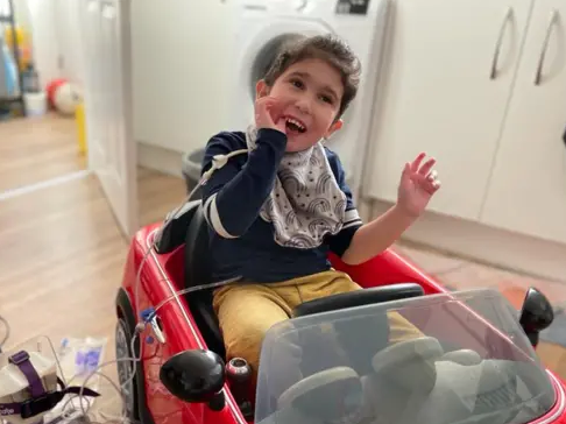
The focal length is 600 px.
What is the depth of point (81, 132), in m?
3.30
